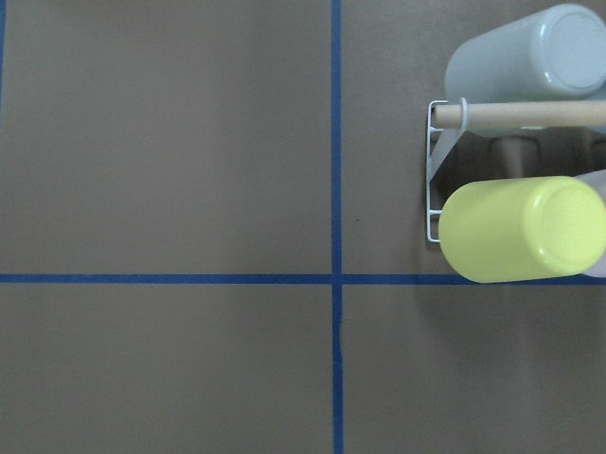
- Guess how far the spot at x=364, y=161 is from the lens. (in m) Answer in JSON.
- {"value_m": 0.425}
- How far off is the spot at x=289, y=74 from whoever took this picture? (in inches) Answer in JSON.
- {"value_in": 17.6}
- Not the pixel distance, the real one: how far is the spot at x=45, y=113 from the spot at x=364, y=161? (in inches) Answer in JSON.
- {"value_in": 14.3}
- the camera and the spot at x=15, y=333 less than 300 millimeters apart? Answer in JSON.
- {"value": false}
